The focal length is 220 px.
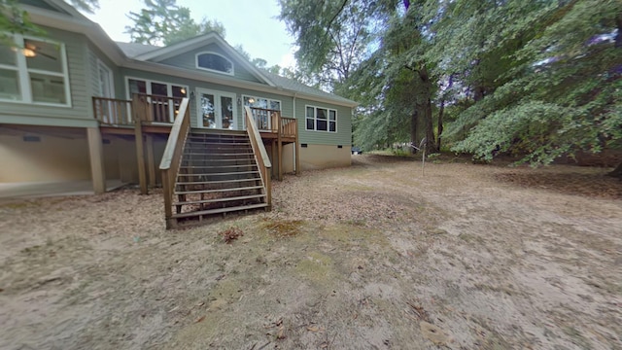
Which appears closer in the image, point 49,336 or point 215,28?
point 49,336

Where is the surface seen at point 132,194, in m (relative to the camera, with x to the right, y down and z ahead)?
(-4.91, 0.55, 6.00)

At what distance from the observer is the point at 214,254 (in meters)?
2.96

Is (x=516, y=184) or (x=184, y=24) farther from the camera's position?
(x=184, y=24)

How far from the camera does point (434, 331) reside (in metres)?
1.78

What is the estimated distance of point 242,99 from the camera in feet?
31.8

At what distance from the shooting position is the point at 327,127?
1232cm

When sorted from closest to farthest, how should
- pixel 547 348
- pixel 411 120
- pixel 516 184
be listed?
pixel 547 348
pixel 516 184
pixel 411 120

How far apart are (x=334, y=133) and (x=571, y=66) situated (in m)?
8.85

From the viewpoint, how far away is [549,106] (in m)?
5.72

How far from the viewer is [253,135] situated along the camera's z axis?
611 cm

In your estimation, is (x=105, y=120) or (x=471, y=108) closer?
(x=105, y=120)

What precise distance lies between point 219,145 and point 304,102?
618 centimetres

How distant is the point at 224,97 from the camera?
936cm

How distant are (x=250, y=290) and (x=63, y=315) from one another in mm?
1552

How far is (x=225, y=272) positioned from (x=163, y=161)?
2.28m

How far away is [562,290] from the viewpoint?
2.28m

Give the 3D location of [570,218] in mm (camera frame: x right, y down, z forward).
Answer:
(4983, 832, 4188)

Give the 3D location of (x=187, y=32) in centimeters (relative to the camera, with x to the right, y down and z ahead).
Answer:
(-1359, -1562, 2388)

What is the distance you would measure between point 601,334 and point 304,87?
13083 mm

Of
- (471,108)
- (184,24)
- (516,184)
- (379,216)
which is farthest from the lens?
(184,24)

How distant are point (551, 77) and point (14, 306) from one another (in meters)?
11.3

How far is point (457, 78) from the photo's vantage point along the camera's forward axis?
12.2 m
